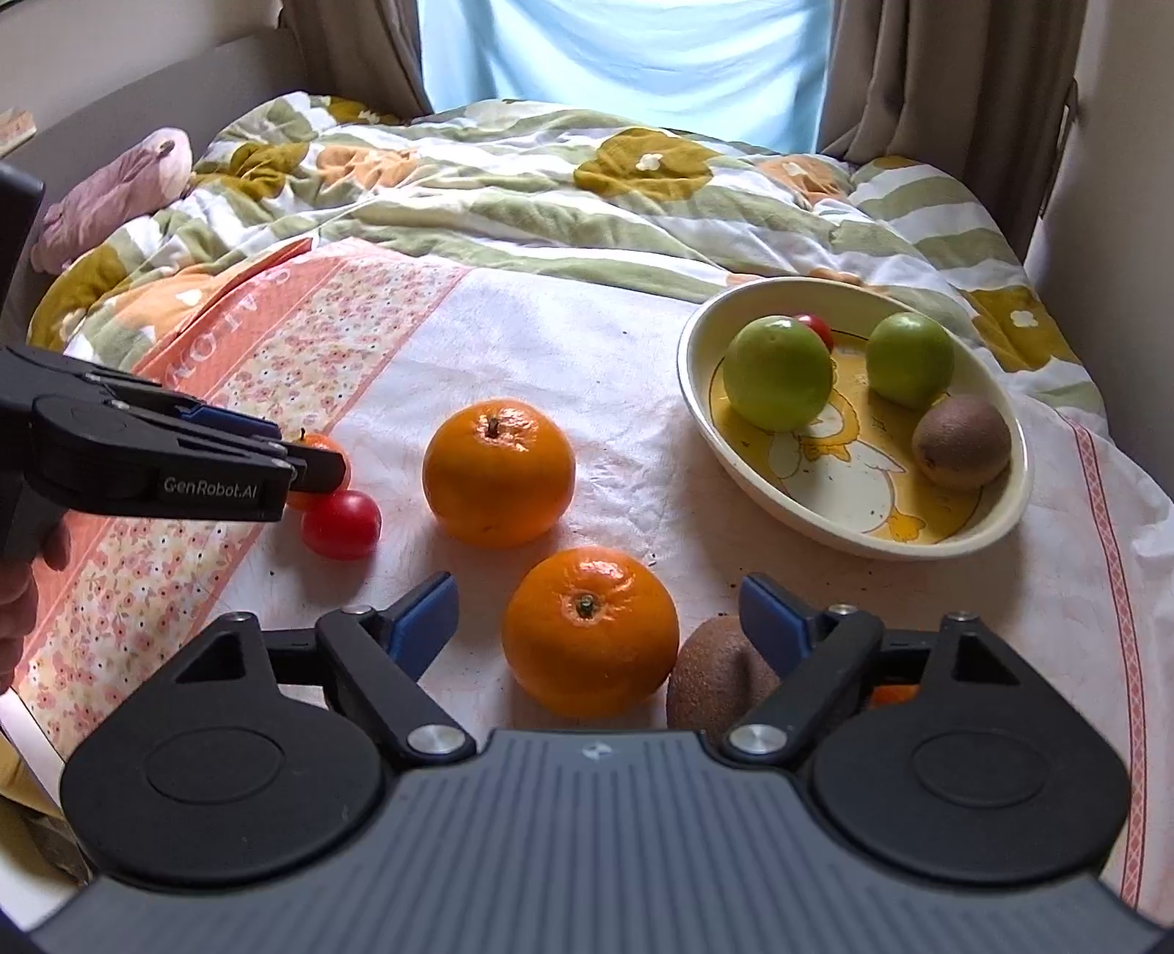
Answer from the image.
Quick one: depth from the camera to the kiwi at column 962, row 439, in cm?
Roughly 21.7 cm.
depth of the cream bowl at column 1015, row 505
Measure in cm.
19.5 cm or so.
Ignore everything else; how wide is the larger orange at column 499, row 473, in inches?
About 2.3 in, judging by the image.
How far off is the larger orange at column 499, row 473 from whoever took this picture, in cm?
Maybe 19.5 cm.
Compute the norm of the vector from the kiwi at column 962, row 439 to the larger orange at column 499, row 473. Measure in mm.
About 210 mm.
